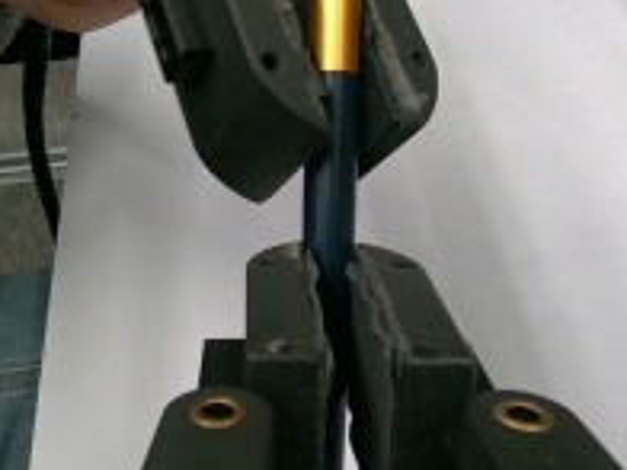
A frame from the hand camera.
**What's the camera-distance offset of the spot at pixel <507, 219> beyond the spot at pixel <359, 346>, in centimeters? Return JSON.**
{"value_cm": 18.1}

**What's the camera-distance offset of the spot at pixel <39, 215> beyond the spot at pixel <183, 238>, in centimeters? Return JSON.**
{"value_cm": 84.1}

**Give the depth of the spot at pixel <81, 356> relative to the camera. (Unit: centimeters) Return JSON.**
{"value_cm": 23.5}

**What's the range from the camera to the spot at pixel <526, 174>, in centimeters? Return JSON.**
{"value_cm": 28.4}

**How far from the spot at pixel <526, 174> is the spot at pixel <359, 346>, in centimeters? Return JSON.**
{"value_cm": 21.4}

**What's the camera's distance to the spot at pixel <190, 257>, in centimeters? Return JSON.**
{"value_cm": 26.3}

